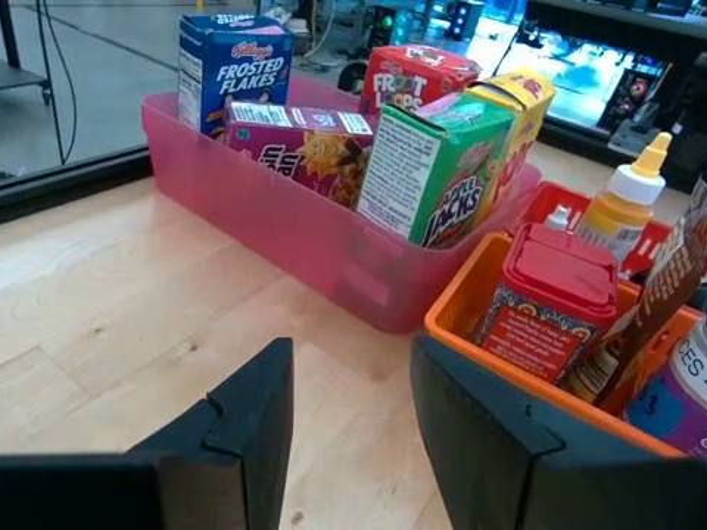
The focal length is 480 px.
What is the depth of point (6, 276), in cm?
26.9
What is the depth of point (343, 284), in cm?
28.2
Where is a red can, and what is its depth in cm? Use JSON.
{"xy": [553, 309], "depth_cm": 19.4}
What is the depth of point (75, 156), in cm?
213.3
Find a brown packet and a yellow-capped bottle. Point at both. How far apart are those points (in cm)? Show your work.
Brown packet: at (687, 252), depth ≈ 18.1 cm
Yellow-capped bottle: at (617, 214), depth ≈ 28.9 cm
Difference across the image ≈ 5.2 cm
Depth difference = 28.9 - 18.1 = 10.8 cm
Straight-line distance = √(difference across the image² + depth difference²) = √(5.2² + 10.8²) = 12.0 cm
